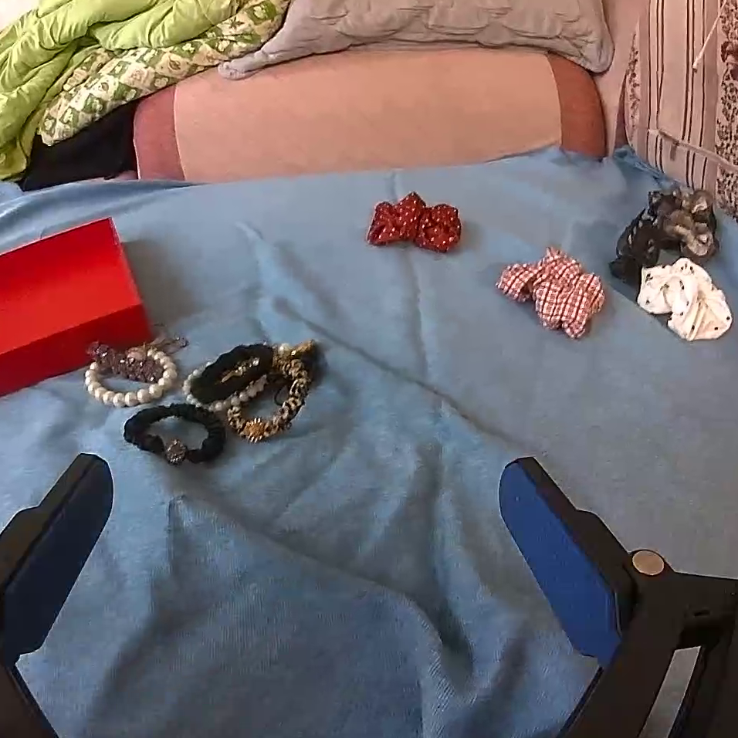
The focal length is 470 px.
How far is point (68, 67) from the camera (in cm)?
73.2
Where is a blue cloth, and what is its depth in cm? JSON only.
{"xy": [323, 600], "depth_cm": 17.8}
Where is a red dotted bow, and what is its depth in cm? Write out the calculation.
Pixel: (435, 227)
Edges: (373, 216), (461, 226)
Span in pixels = sqrt((461 - 373)^2 + (226 - 216)^2) = 89 px
Real span ≈ 8.9 cm
Depth = focal length * real span / span in pixels = 470 * 8.9 / 89 = 47.0 cm
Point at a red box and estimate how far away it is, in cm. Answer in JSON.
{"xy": [15, 321], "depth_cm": 41.3}
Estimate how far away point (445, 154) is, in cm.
69.3
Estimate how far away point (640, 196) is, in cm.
49.5
